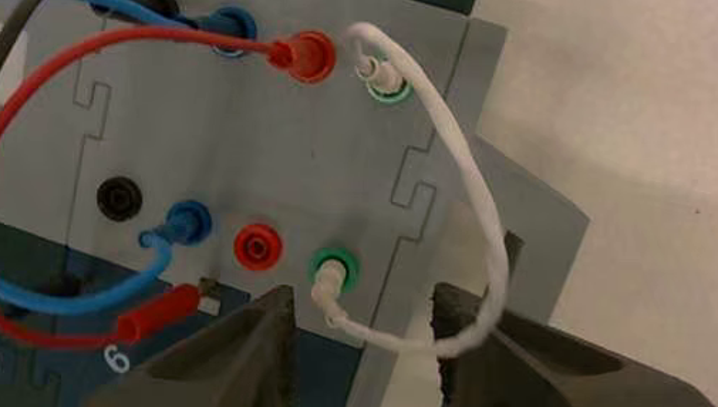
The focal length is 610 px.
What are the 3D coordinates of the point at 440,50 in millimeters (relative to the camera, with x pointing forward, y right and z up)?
(163, 22, 41)

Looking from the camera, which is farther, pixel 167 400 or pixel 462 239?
pixel 462 239

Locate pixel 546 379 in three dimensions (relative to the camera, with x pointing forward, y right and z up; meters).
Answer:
(0.086, 0.026, -0.025)

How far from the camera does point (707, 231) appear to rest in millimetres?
247

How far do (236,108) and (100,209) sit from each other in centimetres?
5.6

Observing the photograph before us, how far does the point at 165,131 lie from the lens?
178mm

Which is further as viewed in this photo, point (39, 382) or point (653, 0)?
point (653, 0)

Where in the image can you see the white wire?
(488,218)

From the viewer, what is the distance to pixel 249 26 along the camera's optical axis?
166 mm

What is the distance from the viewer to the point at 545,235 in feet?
0.562

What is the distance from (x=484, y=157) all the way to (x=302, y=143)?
0.168ft

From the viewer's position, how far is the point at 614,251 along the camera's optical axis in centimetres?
25.4

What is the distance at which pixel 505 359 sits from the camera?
98 mm

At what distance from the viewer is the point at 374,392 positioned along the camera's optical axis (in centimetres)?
18.7

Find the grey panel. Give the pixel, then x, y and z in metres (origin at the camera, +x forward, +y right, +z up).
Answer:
(199,133), at (0.177, -0.047, 0.021)

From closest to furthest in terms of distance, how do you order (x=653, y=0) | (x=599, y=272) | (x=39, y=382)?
(x=39, y=382) → (x=653, y=0) → (x=599, y=272)

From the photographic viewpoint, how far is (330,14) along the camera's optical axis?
0.165 m

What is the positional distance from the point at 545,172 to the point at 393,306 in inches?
4.14
